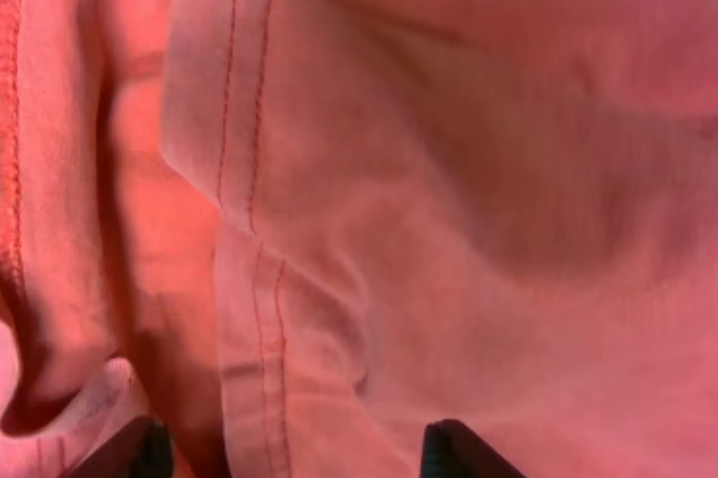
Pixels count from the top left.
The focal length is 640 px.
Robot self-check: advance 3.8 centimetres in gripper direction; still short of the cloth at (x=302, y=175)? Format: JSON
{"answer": true}
